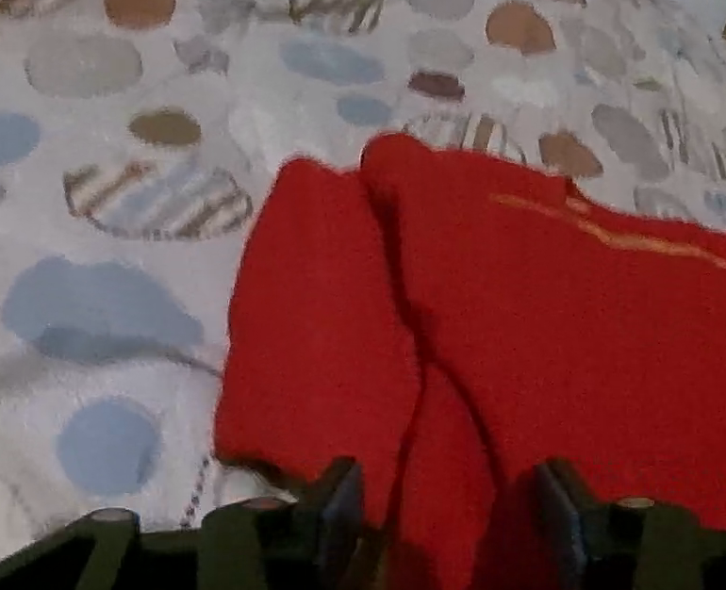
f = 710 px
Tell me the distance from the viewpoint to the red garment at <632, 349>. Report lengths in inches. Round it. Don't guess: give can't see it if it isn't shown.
About 10 inches from the camera.

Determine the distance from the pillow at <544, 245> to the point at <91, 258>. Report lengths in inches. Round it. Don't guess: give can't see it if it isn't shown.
can't see it

